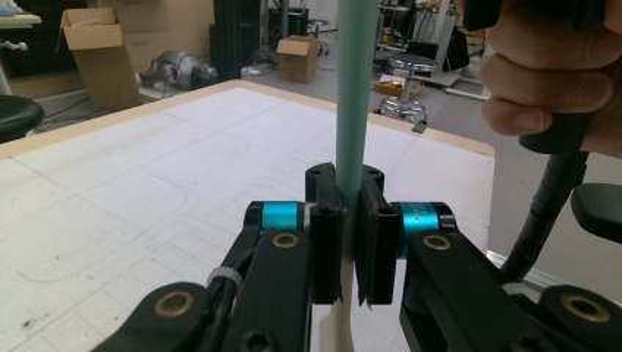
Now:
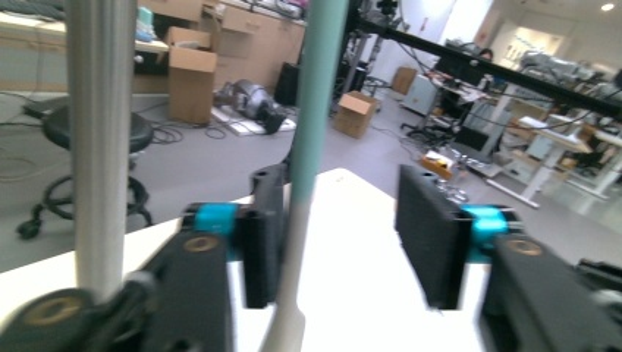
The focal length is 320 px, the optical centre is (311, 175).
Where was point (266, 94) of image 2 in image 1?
[195, 60]
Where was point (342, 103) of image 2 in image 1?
[280, 50]
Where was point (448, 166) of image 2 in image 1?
[402, 85]
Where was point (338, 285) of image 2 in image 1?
[179, 164]
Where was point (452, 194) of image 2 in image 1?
[407, 107]
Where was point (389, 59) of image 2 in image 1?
[327, 0]
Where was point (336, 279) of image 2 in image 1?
[179, 160]
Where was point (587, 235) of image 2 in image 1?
hidden
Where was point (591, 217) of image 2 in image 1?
hidden
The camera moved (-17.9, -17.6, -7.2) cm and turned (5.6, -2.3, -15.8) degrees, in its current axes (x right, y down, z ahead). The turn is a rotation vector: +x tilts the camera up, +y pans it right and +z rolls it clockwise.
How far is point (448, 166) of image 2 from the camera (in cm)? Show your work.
In image 1: (402, 85)
Lens distortion: small
With the camera's turn undone = (402, 85) rotated by (-5.6, 2.3, 15.8) degrees = (431, 146)
Shift in y = 146 - 166 = -20 px
Pixels from centre = 146 - 175 = -29 px
Depth = (focal length * move down - pixels from centre * move ahead) / shift = (320 * (-17.6) - (-29) * (-7.2)) / (-20) = (-5632 - 208.8) / (-20) = -5840.8 / (-20) = 292.0 cm
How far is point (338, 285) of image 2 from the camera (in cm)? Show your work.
In image 1: (179, 164)
Lens distortion: small
With the camera's turn undone = (179, 164) rotated by (-5.6, 2.3, 15.8) degrees = (198, 162)
Shift in x = 198 - 338 = -140 px
Pixels from centre = 198 - 311 = -113 px
Depth = (focal length * move right - pixels from centre * move ahead) / shift = (320 * (-17.9) - (-113) * (-7.2)) / (-140) = (-5728 - 813.6) / (-140) = -6541.6 / (-140) = 46.7 cm
